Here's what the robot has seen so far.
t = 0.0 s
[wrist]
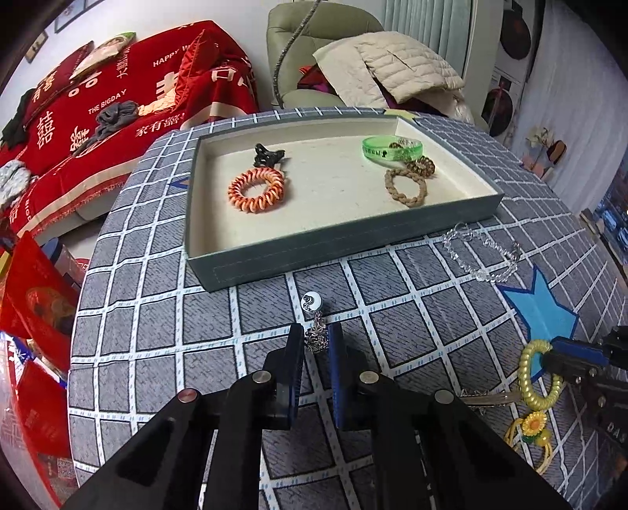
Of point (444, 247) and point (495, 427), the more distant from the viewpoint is point (444, 247).
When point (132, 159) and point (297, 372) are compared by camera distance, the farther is point (132, 159).
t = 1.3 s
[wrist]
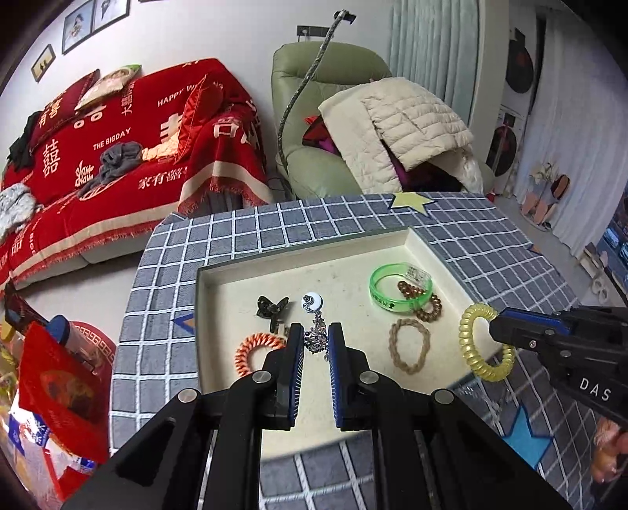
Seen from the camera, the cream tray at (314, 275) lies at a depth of 29.8 cm.
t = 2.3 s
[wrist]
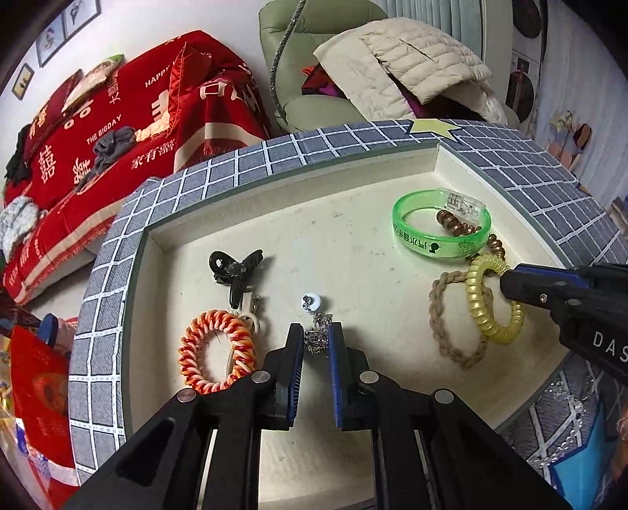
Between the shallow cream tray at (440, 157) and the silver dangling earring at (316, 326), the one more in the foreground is the silver dangling earring.
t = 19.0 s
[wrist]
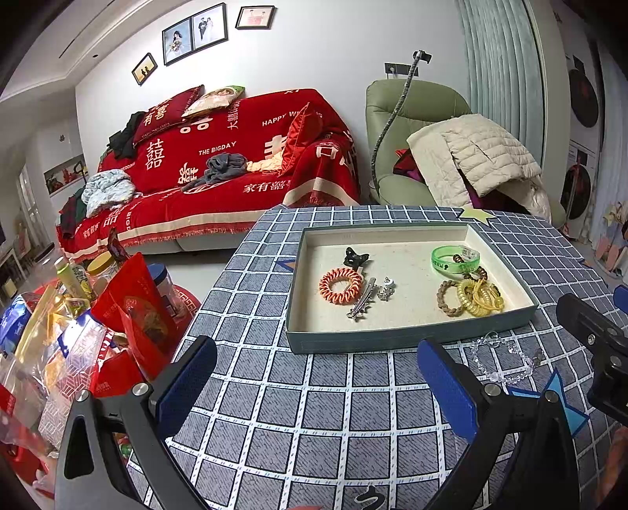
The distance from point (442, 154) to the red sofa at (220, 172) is 115.8 cm.
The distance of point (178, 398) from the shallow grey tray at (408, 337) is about 20.0 cm.
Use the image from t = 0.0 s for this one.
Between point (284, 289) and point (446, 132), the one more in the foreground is point (284, 289).
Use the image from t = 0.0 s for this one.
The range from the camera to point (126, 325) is 13.1 cm.
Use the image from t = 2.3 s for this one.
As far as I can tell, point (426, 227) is 17.3 cm from the camera.
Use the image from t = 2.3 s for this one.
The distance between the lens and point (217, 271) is 14.5 cm.
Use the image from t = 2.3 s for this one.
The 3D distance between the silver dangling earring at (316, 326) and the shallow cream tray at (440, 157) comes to 20.4 cm.
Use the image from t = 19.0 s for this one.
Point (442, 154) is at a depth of 68.8 cm.
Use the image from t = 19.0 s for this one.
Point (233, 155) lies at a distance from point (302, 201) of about 75.4 cm.
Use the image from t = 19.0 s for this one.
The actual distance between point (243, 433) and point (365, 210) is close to 46.1 cm.
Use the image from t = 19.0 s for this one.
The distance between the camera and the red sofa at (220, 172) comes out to 125.4 cm.
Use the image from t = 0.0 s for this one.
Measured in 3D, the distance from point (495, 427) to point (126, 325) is 25.8 cm.
